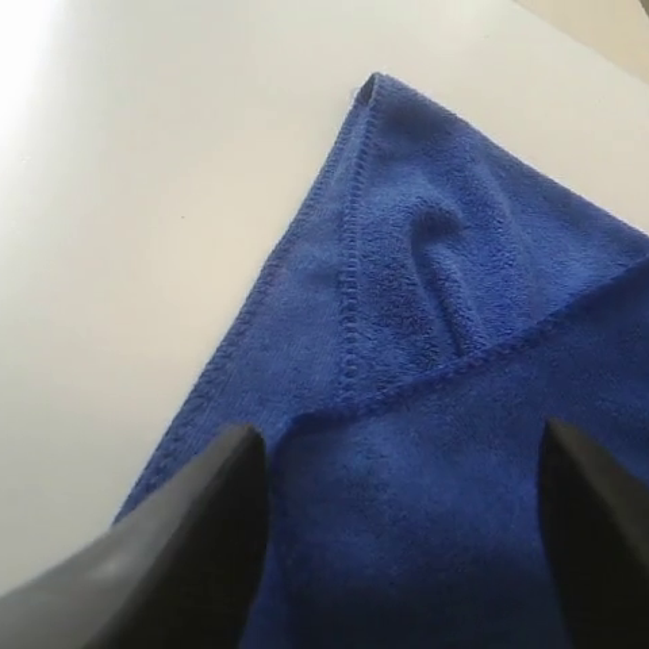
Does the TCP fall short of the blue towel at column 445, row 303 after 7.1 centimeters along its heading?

Yes.

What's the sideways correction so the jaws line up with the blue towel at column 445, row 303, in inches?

Roughly 0.6 inches to the right for the blue towel at column 445, row 303.

